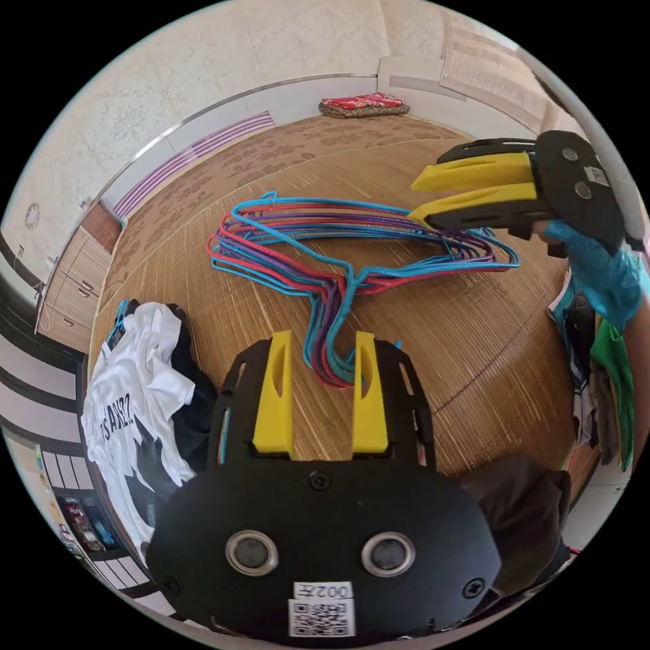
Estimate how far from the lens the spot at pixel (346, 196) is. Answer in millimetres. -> About 426 millimetres.
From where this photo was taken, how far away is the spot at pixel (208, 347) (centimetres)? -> The depth is 31.3 centimetres.
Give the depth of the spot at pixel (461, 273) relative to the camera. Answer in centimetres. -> Roughly 30.2 centimetres from the viewpoint.
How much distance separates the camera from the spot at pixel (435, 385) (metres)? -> Roughly 0.243 metres.
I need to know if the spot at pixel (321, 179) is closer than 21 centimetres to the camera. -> No
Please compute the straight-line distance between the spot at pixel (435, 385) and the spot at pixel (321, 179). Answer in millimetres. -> Best guess: 621 millimetres.
